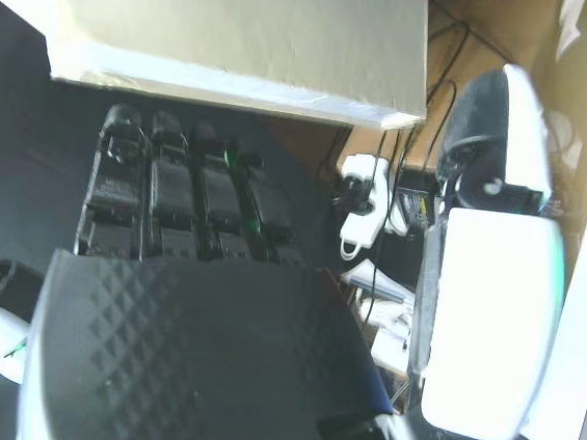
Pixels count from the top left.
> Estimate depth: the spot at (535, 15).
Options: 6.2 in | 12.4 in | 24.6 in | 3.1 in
24.6 in
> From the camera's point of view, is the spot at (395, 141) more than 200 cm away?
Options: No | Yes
No
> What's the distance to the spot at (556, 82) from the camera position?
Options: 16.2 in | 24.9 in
24.9 in
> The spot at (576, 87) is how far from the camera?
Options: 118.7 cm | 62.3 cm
62.3 cm
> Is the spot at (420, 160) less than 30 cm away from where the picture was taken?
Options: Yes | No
No
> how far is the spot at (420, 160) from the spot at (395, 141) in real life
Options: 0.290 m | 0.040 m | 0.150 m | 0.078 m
0.078 m
